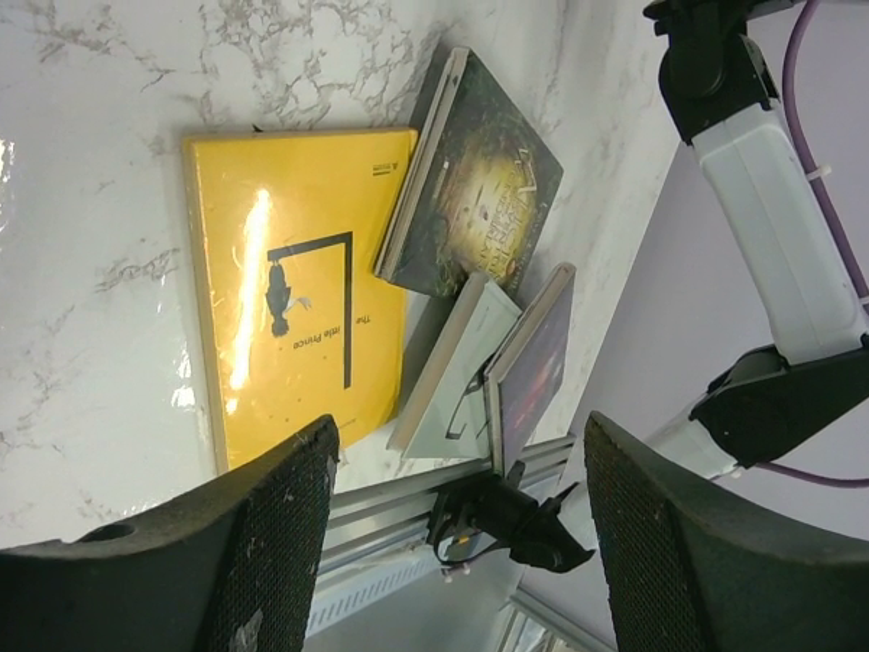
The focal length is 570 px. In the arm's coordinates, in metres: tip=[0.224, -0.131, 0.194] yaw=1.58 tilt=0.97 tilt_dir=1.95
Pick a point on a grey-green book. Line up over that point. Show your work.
Grey-green book: pixel (444, 415)
Going straight down, the gripper lands at: (108, 254)
Error right in the picture ≈ 0.186 m
Error up in the picture ≈ -0.199 m
Picture right, in the arm's axes = (cos(yaw), sin(yaw)) = (cos(1.58), sin(1.58)) = (-0.009, 1.000)
Picture up, in the arm's axes = (-sin(yaw), cos(yaw)) = (-1.000, -0.009)
Move = error right · picture right + error up · picture up = 0.186 · (-0.009, 1.000) + (-0.199) · (-1.000, -0.009) = (0.197, 0.188) m
New position = tip + move = (0.224, -0.131) + (0.197, 0.188) = (0.421, 0.057) m
Length of the move = √(0.197² + 0.188²) = 0.272 m
Lined up before moving (within 0.02 m)? 0.272 ≥ 0.02, so no
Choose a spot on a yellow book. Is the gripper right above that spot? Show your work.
Yellow book: pixel (302, 331)
Going straight down, the gripper lands at: (108, 254)
Error right in the picture ≈ 0.082 m
Error up in the picture ≈ -0.075 m
Picture right, in the arm's axes = (cos(yaw), sin(yaw)) = (cos(1.58), sin(1.58)) = (-0.009, 1.000)
Picture up, in the arm's axes = (-sin(yaw), cos(yaw)) = (-1.000, -0.009)
Move = error right · picture right + error up · picture up = 0.082 · (-0.009, 1.000) + (-0.075) · (-1.000, -0.009) = (0.074, 0.083) m
New position = tip + move = (0.224, -0.131) + (0.074, 0.083) = (0.298, -0.048) m
Length of the move = √(0.074² + 0.083²) = 0.111 m
Lined up (within 0.02 m)? 0.111 ≥ 0.02, so no
